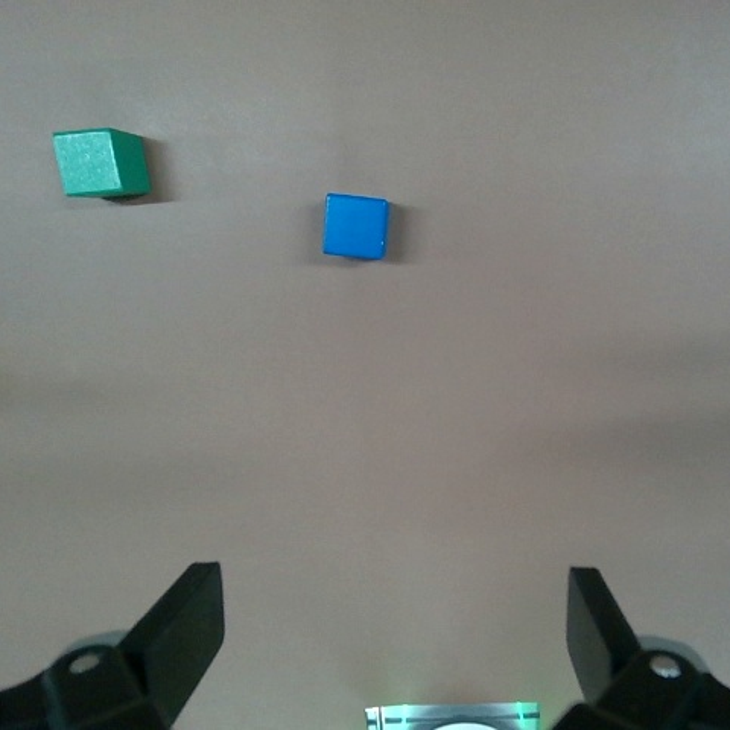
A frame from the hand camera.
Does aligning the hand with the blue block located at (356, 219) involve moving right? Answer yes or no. No
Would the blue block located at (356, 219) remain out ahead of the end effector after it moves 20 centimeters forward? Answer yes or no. Yes
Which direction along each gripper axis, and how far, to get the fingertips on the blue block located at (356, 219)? Left: 5.5 centimeters, up: 14.3 centimeters, forward: 33.8 centimeters
